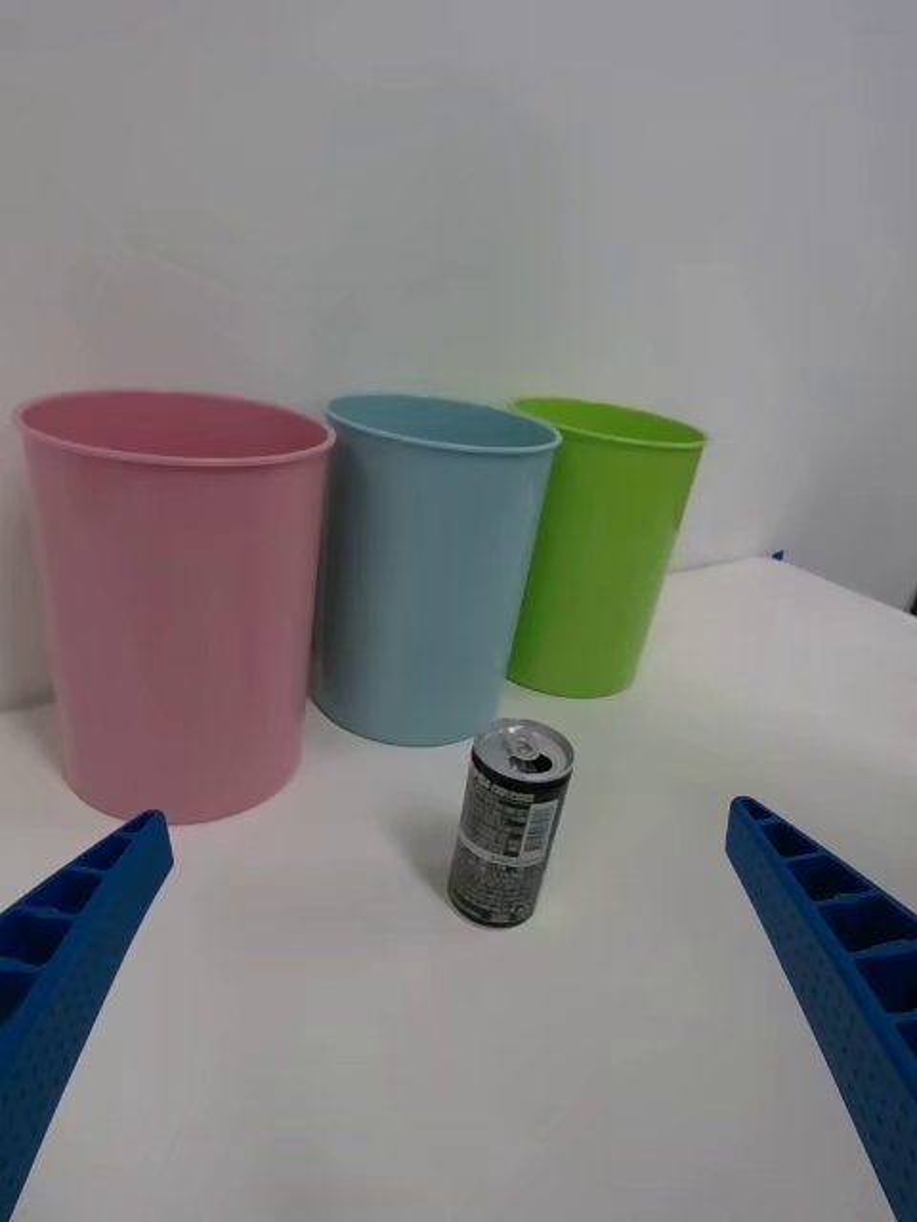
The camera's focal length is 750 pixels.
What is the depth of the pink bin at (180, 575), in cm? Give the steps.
Real size: about 14.3 cm
Edges: (44, 594), (310, 620)
Size in the image = sqrt((310 - 44)^2 + (620 - 594)^2) = 267 px
Depth = focal length * real size / size in the image = 750 * 14.3 / 267 = 40.2 cm
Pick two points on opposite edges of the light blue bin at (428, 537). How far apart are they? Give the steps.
Real size: about 26.7 cm
Edges: (410, 743), (446, 399)
Size in the image = sqrt((446 - 410)^2 + (743 - 399)^2) = 346 px
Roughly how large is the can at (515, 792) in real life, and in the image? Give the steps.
Real size: about 11.2 cm
Edges: (491, 926), (529, 720)
Size in the image = sqrt((529 - 491)^2 + (926 - 720)^2) = 209 px
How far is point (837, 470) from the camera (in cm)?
107.9
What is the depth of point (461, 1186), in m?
0.283
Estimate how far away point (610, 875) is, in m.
0.451
